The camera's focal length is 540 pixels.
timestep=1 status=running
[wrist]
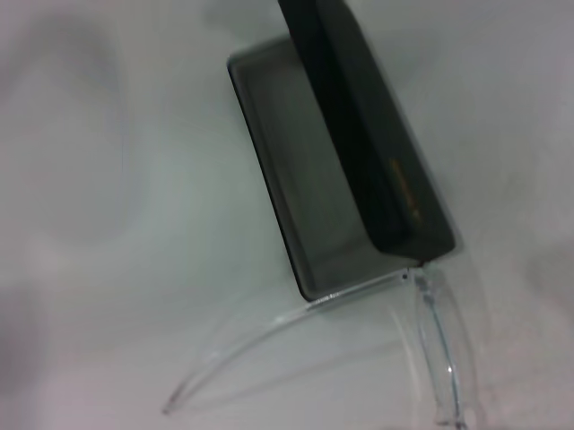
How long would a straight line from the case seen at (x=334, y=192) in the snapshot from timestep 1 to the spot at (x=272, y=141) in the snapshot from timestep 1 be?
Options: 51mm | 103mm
51mm

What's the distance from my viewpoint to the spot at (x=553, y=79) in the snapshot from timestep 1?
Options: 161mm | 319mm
319mm

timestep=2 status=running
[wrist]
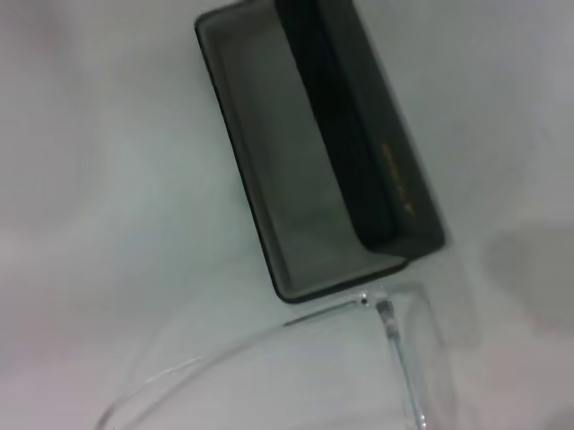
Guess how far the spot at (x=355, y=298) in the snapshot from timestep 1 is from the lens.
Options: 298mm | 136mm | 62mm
298mm

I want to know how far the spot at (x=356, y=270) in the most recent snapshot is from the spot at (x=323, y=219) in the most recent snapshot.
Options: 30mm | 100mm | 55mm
30mm

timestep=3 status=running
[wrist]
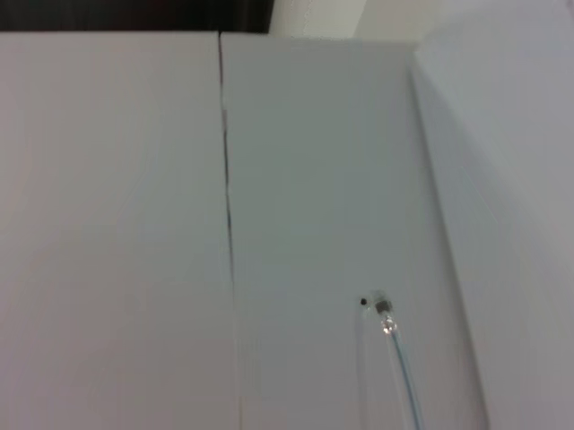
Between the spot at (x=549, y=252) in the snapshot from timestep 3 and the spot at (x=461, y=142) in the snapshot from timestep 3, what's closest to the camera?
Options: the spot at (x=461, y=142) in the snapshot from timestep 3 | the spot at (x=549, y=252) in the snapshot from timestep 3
the spot at (x=549, y=252) in the snapshot from timestep 3

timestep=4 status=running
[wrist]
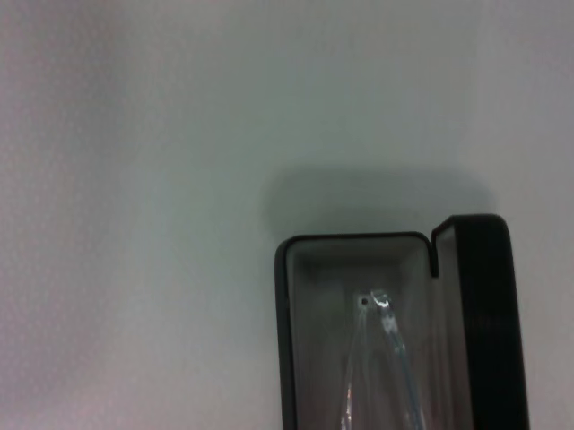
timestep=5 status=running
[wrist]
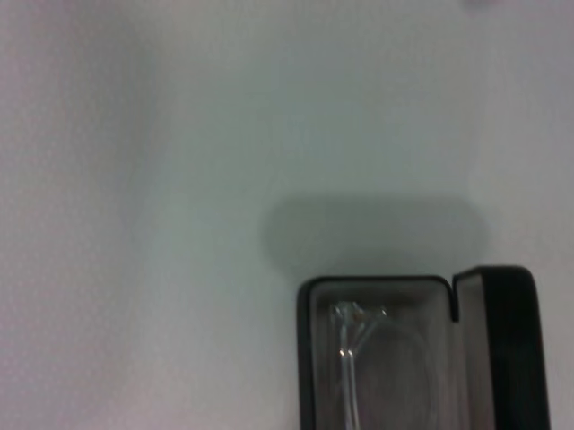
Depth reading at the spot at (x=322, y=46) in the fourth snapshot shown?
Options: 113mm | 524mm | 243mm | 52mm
243mm

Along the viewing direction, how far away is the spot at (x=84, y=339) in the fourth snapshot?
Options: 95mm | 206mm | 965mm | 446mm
206mm

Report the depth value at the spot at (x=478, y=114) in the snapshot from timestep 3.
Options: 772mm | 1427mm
772mm

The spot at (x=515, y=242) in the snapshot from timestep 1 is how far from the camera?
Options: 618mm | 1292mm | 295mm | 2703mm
295mm

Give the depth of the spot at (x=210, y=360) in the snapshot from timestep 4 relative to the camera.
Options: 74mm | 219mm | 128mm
219mm

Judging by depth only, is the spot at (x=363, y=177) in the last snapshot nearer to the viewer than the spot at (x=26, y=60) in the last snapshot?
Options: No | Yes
No

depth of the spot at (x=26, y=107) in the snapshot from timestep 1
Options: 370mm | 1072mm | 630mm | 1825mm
370mm

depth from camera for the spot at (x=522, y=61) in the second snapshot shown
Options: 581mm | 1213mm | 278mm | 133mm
278mm

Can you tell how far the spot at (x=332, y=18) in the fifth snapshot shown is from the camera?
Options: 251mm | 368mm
251mm

